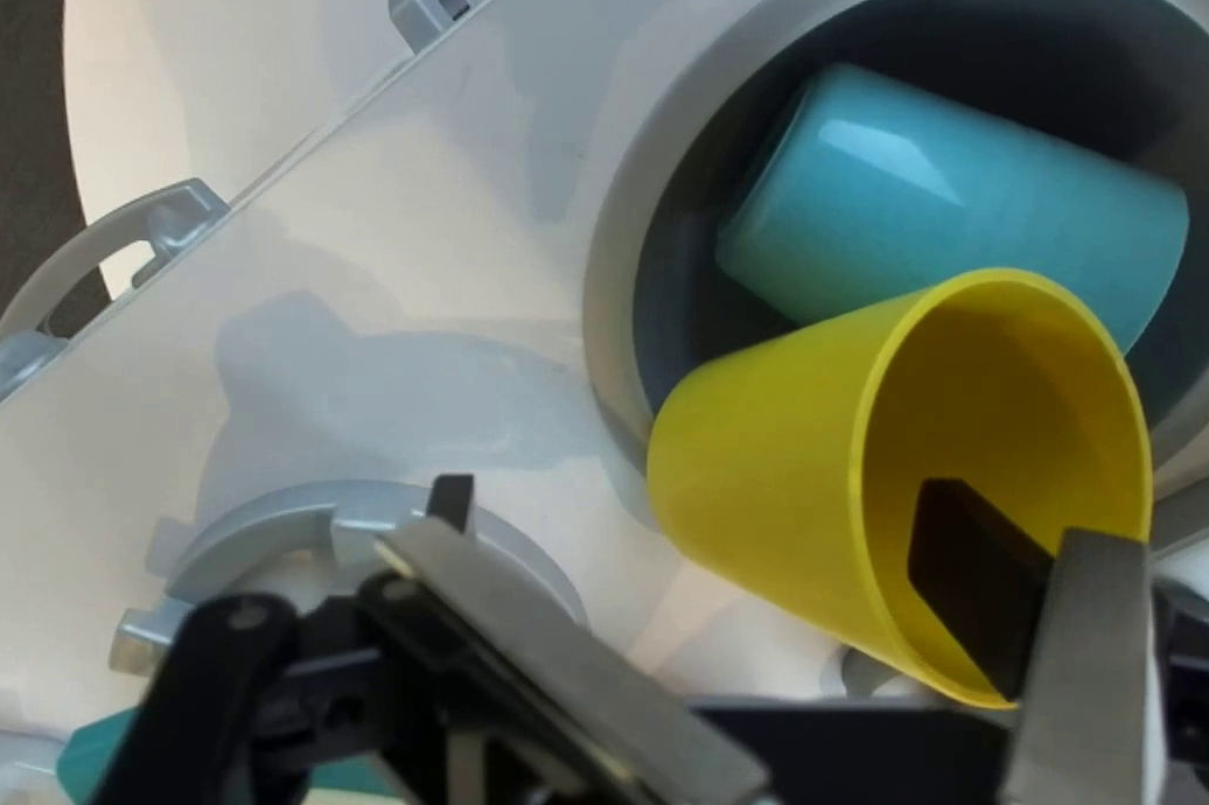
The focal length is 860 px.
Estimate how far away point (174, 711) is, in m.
0.086
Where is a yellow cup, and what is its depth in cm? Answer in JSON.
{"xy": [961, 383], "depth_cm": 18.8}
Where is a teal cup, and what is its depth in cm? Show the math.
Position in the image: (909, 190)
Endpoints: (753, 168), (1154, 311)
Span in the image = sqrt((1154 - 753)**2 + (311 - 168)**2) = 426 px
Actual span ~ 9.1 cm
Distance from the camera = focal length * actual span / span in the image = 860 * 9.1 / 426 = 18.4 cm
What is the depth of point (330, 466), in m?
0.225
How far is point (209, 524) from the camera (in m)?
0.236
